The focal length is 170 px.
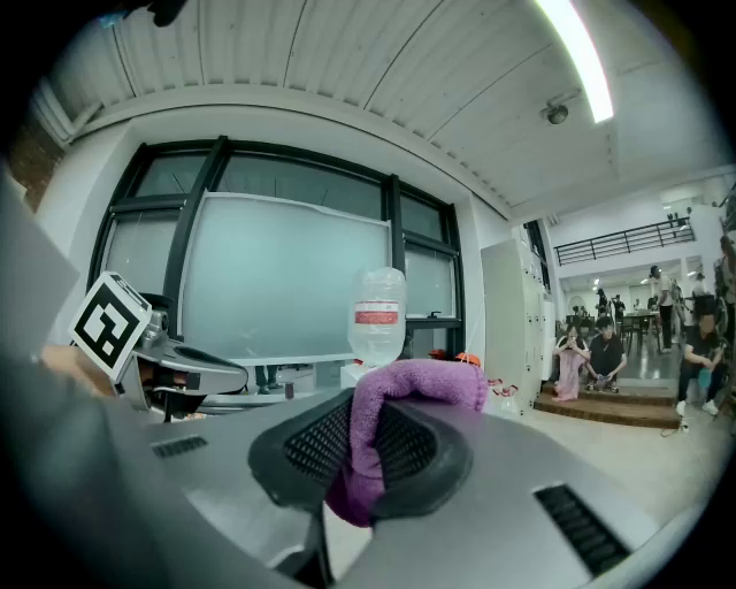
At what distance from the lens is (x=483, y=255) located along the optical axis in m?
1.619

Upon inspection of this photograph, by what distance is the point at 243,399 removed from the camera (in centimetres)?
108.4

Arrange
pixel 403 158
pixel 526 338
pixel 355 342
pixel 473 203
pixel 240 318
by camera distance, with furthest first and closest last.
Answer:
1. pixel 473 203
2. pixel 403 158
3. pixel 526 338
4. pixel 240 318
5. pixel 355 342

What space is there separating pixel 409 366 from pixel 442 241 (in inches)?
88.47

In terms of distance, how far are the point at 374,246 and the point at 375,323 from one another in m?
0.963

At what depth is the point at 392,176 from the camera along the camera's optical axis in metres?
1.560

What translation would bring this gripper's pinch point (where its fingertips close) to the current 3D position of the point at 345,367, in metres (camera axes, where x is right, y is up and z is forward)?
(-0.108, -0.280, 0.731)

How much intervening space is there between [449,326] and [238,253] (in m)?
1.972

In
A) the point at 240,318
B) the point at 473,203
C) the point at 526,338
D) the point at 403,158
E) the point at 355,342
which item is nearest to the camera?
the point at 355,342

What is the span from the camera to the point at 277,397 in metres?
1.214

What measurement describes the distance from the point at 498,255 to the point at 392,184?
1.274 metres

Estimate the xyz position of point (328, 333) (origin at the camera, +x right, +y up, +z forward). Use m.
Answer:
(-0.298, -0.237, 1.260)

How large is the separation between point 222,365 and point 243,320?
1077mm

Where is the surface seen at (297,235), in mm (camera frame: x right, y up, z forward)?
(-534, 494, 1207)

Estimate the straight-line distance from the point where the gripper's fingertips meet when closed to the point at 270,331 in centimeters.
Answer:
118.7

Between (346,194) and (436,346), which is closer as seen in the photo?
(346,194)

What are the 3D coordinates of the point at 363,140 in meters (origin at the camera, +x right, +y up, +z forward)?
(-0.039, 1.376, 1.185)

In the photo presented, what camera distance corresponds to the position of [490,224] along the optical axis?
1897mm

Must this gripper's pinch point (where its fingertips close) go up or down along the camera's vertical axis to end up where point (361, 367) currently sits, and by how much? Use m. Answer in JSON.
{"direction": "down", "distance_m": 0.261}

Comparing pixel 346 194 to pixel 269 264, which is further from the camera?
pixel 346 194

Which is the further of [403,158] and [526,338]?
[403,158]

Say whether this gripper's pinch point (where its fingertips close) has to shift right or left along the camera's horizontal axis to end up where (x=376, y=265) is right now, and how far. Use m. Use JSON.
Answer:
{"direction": "right", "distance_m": 0.077}

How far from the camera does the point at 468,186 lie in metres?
1.719

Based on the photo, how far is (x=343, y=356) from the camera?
129.3 centimetres

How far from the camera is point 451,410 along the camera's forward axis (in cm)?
6.8

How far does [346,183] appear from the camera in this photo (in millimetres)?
1484

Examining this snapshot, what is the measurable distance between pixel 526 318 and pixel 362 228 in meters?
1.646
